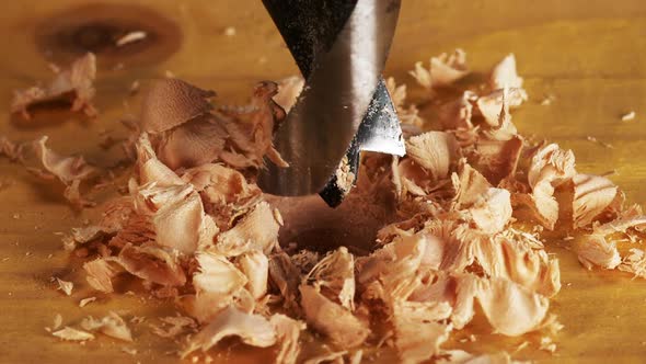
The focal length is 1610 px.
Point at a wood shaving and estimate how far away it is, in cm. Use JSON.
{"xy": [62, 89], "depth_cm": 31.2}
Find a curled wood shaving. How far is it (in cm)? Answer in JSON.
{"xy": [235, 328], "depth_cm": 24.8}
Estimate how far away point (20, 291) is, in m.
0.27
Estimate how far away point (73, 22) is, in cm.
34.1
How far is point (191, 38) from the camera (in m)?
0.33
